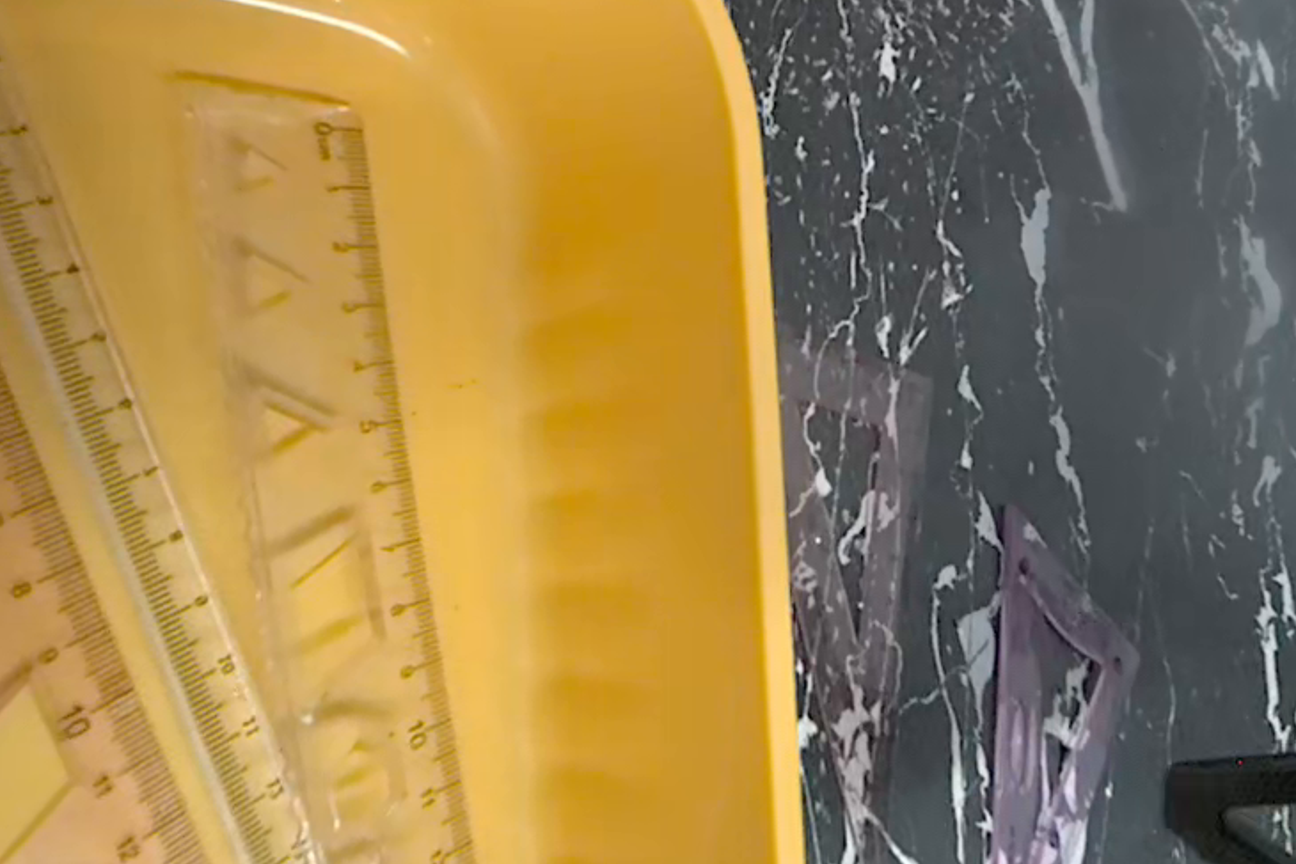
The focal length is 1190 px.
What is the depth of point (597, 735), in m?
0.21
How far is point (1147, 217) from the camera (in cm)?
38.1
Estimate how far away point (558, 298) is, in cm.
22.1
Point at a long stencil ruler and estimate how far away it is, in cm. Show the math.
Pixel: (281, 194)
Endpoints: (260, 595), (428, 569)
Apparent size = sqrt((428 - 260)^2 + (595 - 569)^2) = 170 px
True size: about 2.7 cm
Depth = focal length * true size / apparent size = 1190 * 2.7 / 170 = 18.9 cm
